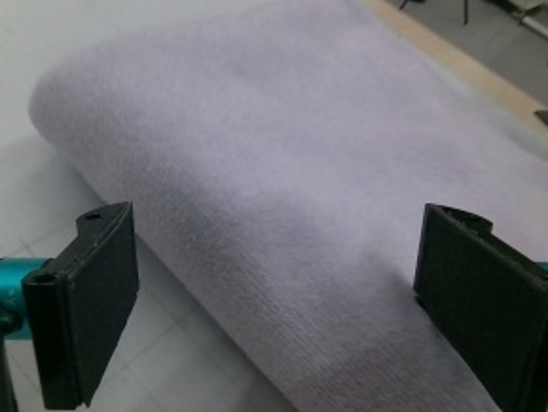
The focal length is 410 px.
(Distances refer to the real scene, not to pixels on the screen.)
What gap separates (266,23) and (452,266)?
4.91 inches

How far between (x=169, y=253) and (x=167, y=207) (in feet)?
0.048

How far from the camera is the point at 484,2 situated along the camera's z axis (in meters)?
2.770

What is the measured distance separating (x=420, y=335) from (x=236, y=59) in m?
0.101

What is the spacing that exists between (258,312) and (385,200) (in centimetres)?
5.0

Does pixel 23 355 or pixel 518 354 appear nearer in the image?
pixel 518 354

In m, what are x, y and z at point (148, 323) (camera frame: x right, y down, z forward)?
(-0.037, 0.035, 0.120)

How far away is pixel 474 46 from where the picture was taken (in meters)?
2.242

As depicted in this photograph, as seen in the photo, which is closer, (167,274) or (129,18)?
(167,274)

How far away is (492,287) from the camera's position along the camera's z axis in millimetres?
77

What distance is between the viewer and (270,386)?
4.81 inches

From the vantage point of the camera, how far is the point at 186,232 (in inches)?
4.20

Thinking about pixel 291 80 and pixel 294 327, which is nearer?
pixel 294 327

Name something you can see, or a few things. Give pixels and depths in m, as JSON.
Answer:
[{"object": "towel", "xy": [310, 200], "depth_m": 0.101}]

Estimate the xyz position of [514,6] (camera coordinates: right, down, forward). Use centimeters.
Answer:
(154.8, -128.8, 280.1)

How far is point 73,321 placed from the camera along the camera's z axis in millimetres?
62

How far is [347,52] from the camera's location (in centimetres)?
18.7

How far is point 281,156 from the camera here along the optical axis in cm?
11.0
